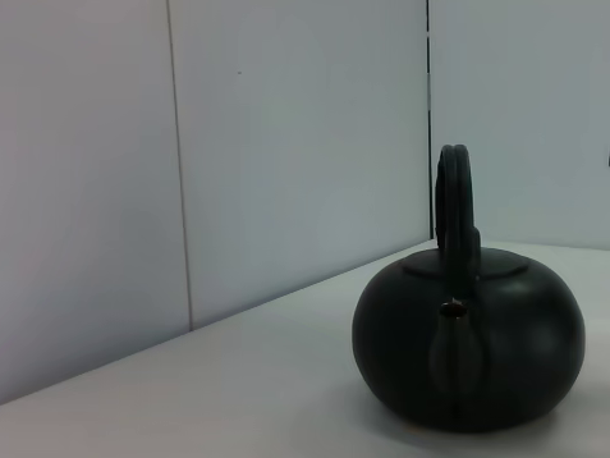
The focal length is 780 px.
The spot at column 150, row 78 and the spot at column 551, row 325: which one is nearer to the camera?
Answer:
Of the spot at column 150, row 78 and the spot at column 551, row 325, the lower depth value goes to the spot at column 551, row 325.
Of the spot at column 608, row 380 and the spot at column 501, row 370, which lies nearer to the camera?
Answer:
In the depth comparison of the spot at column 608, row 380 and the spot at column 501, row 370, the closer one is the spot at column 501, row 370.
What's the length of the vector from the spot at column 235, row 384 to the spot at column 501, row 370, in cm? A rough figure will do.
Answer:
A straight line from the spot at column 235, row 384 to the spot at column 501, row 370 would be 20 cm long.
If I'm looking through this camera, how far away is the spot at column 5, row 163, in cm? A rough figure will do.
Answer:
Measured from the camera, the spot at column 5, row 163 is 52 cm away.
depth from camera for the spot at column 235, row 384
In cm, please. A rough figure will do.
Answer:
The camera is separated from the spot at column 235, row 384 by 53 cm.
